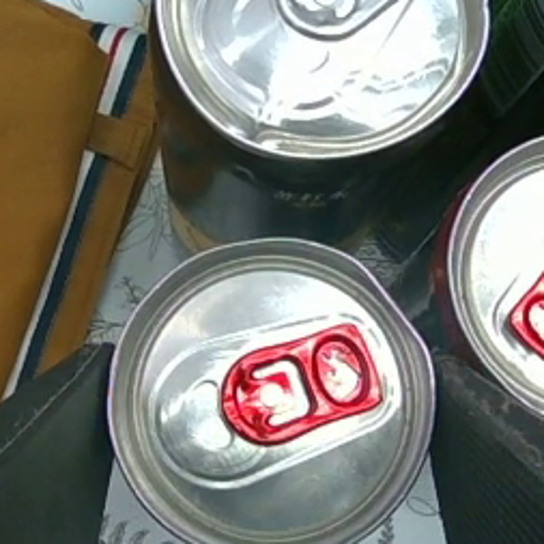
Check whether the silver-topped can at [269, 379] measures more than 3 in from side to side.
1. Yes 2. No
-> 2
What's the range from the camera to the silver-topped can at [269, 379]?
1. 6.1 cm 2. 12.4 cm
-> 2
